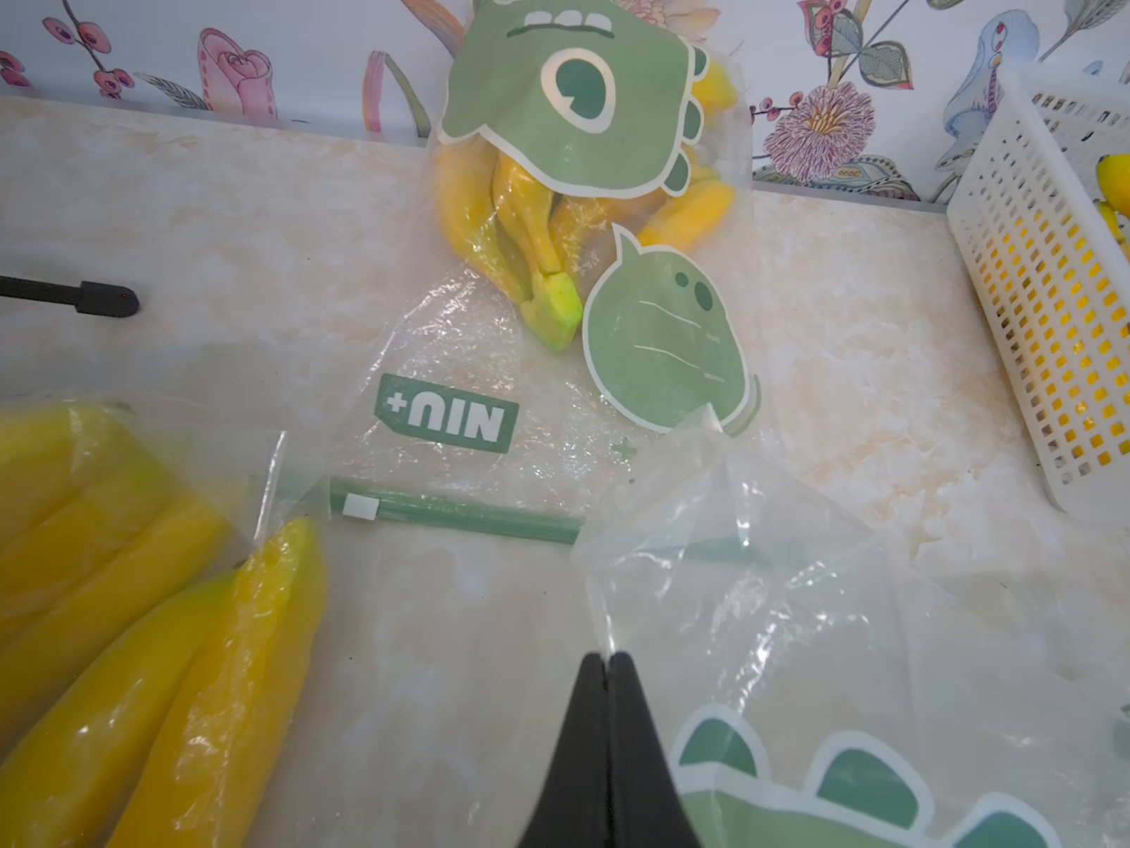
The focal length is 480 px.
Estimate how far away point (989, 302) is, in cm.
36.4
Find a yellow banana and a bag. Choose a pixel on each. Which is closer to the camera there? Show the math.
Yellow banana: pixel (47, 802), depth ≈ 13.5 cm
Bag: pixel (570, 328), depth ≈ 26.2 cm
Depths: 13.5 < 26.2
Closer to the camera: yellow banana
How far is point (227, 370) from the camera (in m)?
0.246
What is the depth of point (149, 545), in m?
0.166
